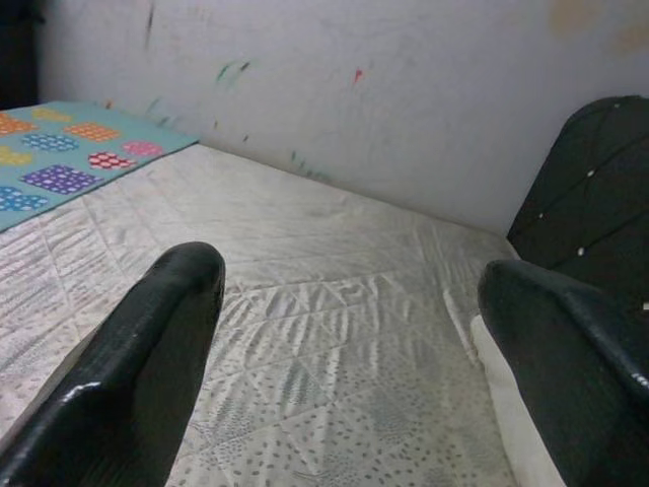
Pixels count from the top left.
Of point (267, 349) and point (229, 84), the lower depth value goes to point (267, 349).
Relative to the camera, point (589, 122) sits at a depth of 47 inches.
From where the picture was taken, point (349, 232) is about 46 inches away.
Between point (272, 303) and point (171, 159), the object deeper in the scene is point (171, 159).
Straight-line distance, point (349, 232) to point (272, 303): 17 inches.
Looking through the camera, point (478, 364) is about 31 inches away.
The 3D distance between point (589, 122) and point (171, 159) comes to 49 inches.
